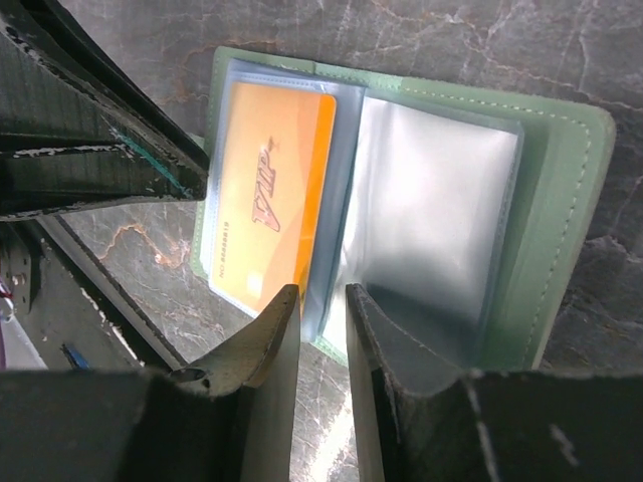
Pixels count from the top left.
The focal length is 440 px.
Query: What is the true length of the orange card at x=282, y=117, not its size in pixels?
a. 2.3 inches b. 3.3 inches c. 1.6 inches d. 4.8 inches
Result: b. 3.3 inches
Query: between the orange card at x=282, y=117 and the card holder at x=569, y=130 which is further from camera
a. the card holder b. the orange card
Result: b. the orange card
